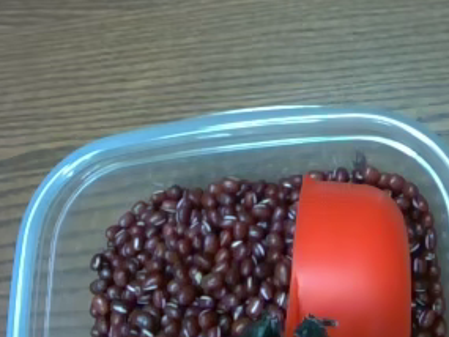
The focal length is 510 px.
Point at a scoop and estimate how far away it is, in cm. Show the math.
Location: (350, 288)
Opposite edges: (291, 287), (410, 299)
Span in the image = √((410 - 291)² + (299 - 287)²) = 120 px
Physical span ≈ 2.7 cm
Distance = focal length · physical span / span in the image = 510 · 2.7 / 120 = 11.5 cm
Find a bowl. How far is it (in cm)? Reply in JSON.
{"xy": [259, 142], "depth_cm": 18.2}
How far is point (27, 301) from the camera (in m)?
0.175
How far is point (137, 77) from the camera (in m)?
0.278
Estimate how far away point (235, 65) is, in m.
0.268
